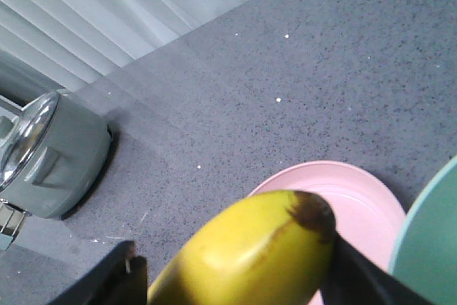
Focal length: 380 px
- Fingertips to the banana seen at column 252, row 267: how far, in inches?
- ~0.9 inches
